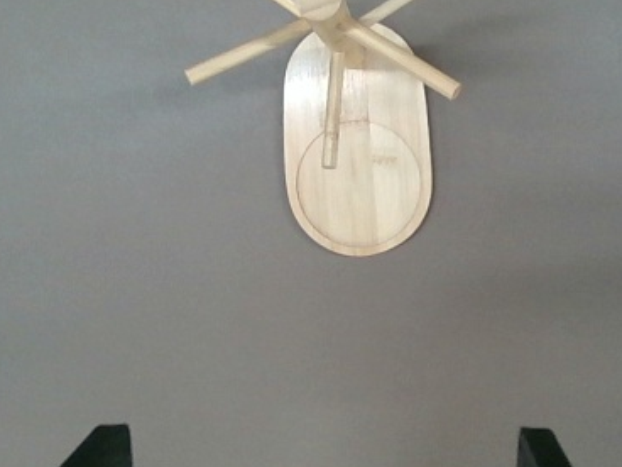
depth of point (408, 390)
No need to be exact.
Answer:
65cm
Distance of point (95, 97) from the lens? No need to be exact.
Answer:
64cm
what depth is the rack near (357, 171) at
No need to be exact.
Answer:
62cm
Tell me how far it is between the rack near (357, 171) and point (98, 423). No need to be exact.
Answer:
37cm
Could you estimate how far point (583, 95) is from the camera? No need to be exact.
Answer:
59cm
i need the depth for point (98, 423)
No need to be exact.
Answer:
69cm
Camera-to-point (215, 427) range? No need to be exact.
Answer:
68cm
